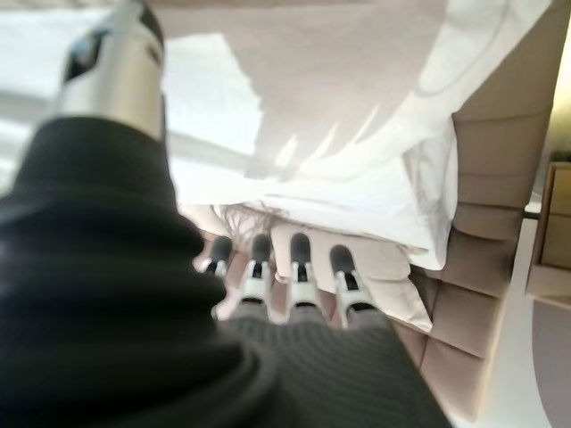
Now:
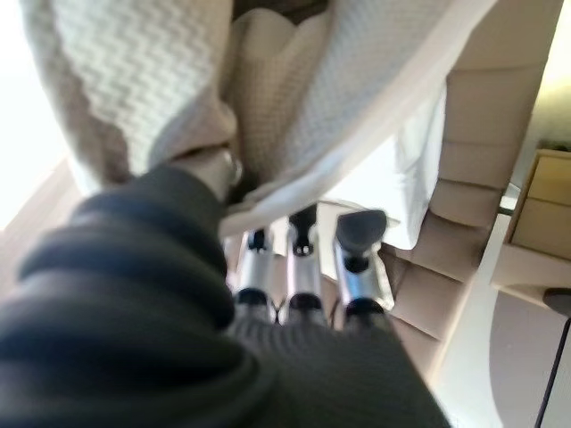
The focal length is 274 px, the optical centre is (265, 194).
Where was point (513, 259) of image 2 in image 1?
[544, 277]
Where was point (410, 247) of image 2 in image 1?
[440, 268]
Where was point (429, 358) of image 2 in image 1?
[475, 377]
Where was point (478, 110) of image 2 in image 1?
[490, 149]
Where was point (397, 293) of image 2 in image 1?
[433, 314]
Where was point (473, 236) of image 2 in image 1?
[500, 249]
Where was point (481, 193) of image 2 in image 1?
[503, 213]
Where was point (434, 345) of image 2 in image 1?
[479, 364]
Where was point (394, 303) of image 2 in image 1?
[432, 325]
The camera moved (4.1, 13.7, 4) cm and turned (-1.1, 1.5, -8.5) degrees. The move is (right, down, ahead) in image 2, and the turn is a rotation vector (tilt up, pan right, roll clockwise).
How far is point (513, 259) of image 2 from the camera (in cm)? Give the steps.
Same point in image 1: (544, 277)
Lens distortion: too large to triangulate
Depth by eye ≈ 71.1 cm
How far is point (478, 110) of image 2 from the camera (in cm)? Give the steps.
Same point in image 1: (490, 149)
Lens distortion: too large to triangulate
Depth by eye ≈ 58.5 cm
